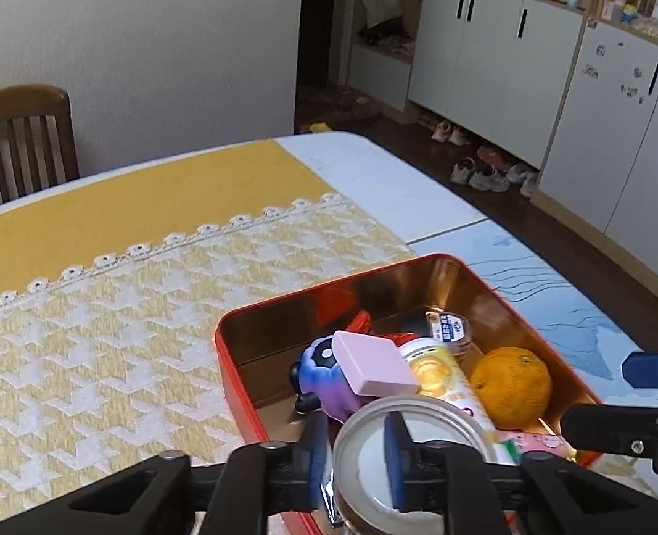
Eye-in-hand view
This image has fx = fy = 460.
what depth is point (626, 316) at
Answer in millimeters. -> roughly 1490 mm
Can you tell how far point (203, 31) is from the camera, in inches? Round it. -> roughly 43 in
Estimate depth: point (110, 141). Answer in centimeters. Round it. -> roughly 112 cm
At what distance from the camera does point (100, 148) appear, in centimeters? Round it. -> roughly 111 cm
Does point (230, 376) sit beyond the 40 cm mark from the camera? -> no
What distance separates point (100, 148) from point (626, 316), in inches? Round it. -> roughly 73 in
